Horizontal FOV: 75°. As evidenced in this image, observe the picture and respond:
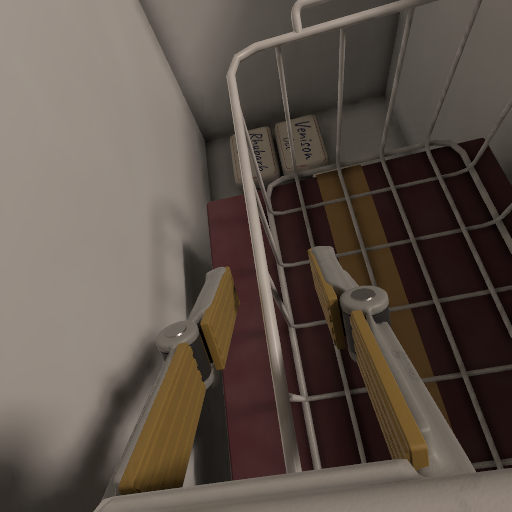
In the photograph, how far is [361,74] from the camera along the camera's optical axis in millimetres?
655

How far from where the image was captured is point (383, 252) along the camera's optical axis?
314mm

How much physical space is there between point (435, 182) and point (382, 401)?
0.309m

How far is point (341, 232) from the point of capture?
1.085 feet

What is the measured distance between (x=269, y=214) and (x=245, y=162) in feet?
0.524

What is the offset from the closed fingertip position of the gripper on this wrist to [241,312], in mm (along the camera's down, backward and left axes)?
(35, -147, 22)

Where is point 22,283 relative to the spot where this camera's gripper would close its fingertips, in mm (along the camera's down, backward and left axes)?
(-3, -11, 136)

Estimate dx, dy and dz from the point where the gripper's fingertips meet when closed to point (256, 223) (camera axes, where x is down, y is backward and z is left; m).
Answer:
(-0.035, -0.001, 0.008)

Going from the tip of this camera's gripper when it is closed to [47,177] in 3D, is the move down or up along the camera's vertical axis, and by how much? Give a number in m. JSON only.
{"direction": "up", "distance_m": 0.070}

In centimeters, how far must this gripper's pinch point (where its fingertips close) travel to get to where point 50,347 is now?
13.3

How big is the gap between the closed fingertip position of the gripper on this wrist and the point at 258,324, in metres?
0.147

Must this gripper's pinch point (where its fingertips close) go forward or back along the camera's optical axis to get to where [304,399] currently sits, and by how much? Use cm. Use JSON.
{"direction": "forward", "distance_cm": 7.5}

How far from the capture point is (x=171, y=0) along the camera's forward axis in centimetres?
49.6

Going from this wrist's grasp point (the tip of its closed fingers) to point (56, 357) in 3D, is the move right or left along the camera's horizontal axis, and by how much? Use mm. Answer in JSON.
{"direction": "left", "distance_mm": 125}

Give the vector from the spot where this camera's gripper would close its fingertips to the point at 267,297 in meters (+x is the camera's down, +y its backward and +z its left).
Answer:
(0.001, 0.016, 0.003)

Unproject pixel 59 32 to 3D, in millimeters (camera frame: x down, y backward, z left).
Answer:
(-179, -269, 158)

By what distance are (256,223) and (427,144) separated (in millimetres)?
260

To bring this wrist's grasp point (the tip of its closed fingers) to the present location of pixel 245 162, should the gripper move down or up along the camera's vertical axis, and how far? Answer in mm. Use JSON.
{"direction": "up", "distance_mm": 71}

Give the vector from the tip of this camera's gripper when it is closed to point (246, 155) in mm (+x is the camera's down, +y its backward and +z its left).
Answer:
(-76, -21, 14)

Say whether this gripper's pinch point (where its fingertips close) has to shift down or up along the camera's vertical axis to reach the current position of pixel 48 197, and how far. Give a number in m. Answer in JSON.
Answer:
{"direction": "up", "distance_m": 0.056}
